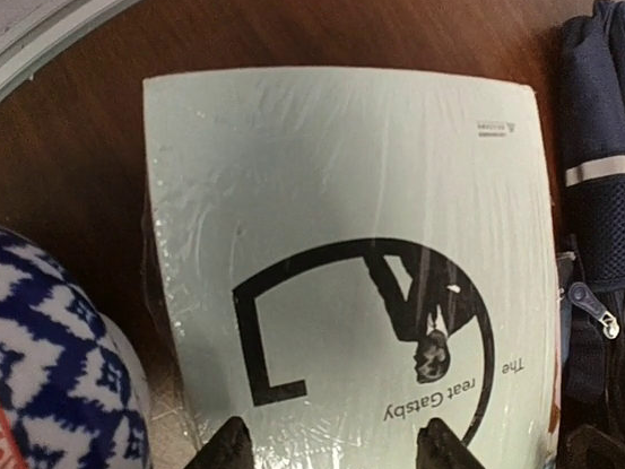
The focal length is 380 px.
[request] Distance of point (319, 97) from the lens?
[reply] 4.3 inches.
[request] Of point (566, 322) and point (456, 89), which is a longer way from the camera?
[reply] Point (566, 322).
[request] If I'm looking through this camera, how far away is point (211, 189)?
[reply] 3.9 inches.
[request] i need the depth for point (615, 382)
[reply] 7.0 inches.
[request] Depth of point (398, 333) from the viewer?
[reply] 4.6 inches.
